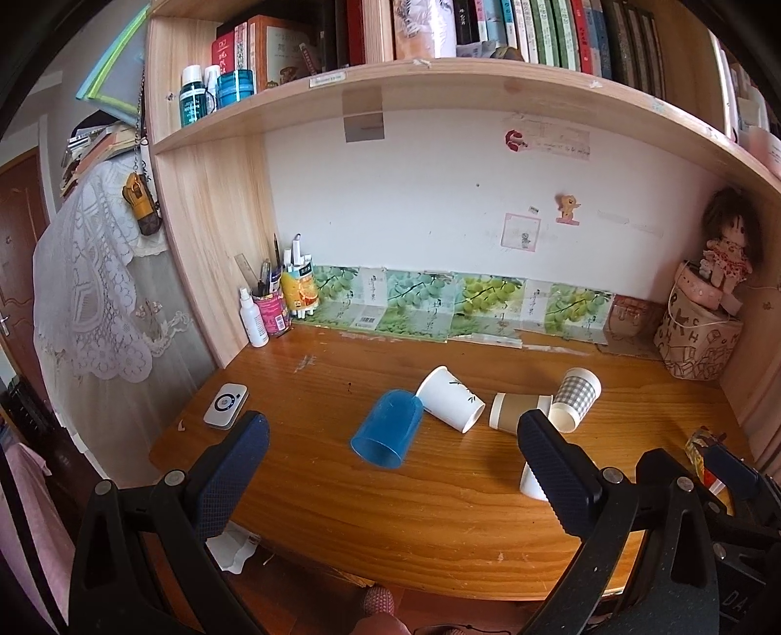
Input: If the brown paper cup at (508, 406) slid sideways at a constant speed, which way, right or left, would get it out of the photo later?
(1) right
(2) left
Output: 2
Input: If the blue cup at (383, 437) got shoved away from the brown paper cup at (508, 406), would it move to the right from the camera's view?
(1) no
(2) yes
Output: 1
